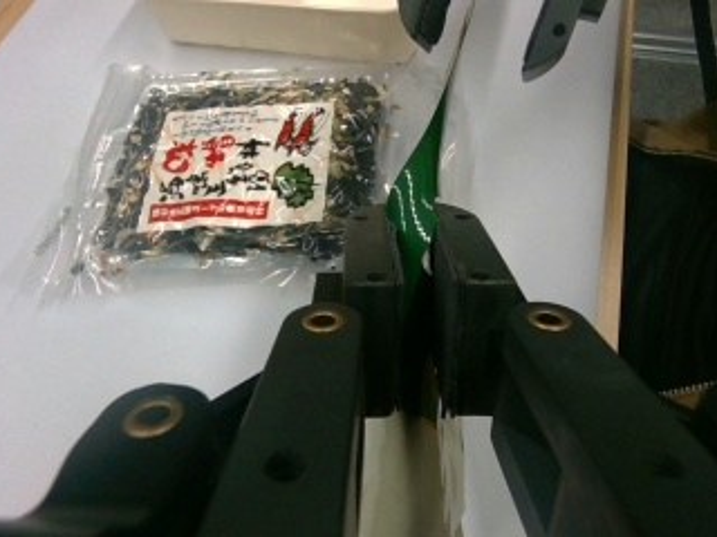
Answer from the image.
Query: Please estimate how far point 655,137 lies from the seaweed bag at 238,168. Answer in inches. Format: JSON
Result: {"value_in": 12.5}
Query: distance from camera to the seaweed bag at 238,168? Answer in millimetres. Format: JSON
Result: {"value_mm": 313}
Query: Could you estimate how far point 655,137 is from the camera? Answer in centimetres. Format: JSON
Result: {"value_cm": 37.2}
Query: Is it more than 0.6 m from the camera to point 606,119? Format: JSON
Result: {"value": false}
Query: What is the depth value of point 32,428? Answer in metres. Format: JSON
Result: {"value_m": 0.274}
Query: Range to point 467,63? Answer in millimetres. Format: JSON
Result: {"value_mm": 349}
